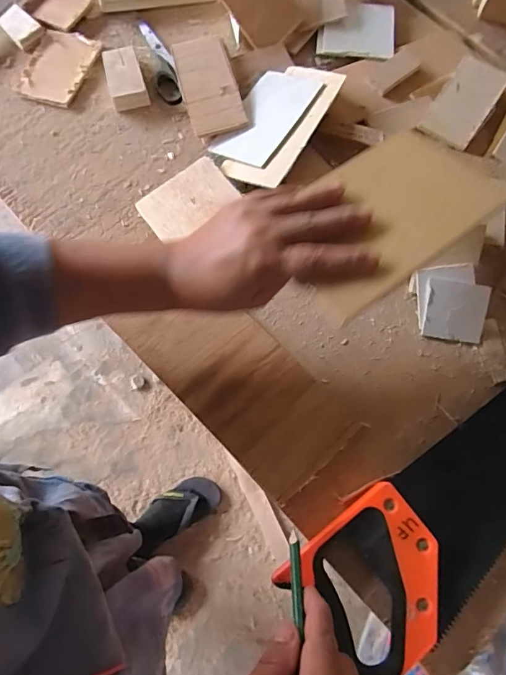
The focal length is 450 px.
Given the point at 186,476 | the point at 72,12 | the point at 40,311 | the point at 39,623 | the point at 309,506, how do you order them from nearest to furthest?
the point at 39,623
the point at 40,311
the point at 309,506
the point at 72,12
the point at 186,476

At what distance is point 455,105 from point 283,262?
0.328m

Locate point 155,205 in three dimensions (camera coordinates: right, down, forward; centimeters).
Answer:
(-9.7, -13.1, 45.5)

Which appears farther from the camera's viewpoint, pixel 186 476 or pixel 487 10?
pixel 186 476

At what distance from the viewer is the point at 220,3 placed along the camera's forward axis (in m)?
0.498

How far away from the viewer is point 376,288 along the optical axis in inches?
12.38

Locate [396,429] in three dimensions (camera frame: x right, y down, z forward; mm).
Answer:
(129, 83, 402)

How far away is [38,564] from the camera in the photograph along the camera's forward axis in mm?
277

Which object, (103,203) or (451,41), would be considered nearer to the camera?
(103,203)

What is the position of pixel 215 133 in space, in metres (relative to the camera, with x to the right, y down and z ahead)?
(-0.039, -0.212, 0.473)

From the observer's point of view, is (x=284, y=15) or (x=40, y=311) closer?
(x=40, y=311)

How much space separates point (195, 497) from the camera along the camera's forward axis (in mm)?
1096

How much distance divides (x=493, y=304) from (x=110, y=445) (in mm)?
992

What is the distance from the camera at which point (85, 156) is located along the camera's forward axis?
1.588ft

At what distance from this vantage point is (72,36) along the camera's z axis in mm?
521

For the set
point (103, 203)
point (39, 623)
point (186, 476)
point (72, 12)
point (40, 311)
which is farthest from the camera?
point (186, 476)

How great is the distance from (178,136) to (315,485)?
1.258 feet

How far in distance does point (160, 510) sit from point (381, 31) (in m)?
1.018

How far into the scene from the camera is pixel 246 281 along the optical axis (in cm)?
32.3

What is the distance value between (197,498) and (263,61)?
0.924m

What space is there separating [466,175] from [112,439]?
1043mm

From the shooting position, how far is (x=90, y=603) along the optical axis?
0.954 feet

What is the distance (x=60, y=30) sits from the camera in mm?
522
